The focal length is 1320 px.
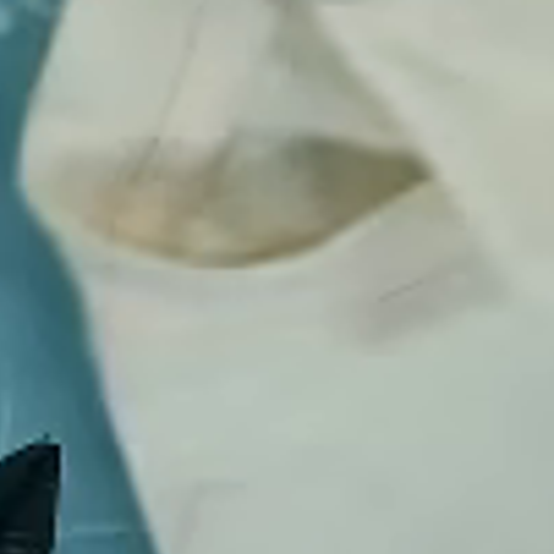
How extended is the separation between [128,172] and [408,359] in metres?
0.071

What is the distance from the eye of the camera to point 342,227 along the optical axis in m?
0.242

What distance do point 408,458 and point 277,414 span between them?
33mm

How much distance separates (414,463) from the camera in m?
0.280

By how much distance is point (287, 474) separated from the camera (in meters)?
0.276

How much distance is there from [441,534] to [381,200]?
9.2 cm

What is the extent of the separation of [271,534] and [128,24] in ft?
0.402

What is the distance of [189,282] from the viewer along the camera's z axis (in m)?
0.244

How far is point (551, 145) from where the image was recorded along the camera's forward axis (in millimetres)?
240

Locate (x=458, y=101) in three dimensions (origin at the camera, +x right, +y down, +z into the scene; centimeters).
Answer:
(3.2, -3.1, 23.1)

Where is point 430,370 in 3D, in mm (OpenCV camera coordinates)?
(31, 19, 266)

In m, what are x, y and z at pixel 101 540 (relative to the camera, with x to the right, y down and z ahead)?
(-0.037, 0.055, 0.276)

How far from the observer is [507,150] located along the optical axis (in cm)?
23.9

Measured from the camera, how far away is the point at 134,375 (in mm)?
254

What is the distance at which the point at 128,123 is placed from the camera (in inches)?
8.79

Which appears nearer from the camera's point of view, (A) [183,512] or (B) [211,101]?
(B) [211,101]

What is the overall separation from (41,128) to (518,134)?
0.276ft

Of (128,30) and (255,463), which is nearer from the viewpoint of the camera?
(128,30)

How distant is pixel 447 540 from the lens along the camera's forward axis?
0.296m

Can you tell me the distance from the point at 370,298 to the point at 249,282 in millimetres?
24

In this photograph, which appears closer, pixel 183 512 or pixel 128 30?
pixel 128 30
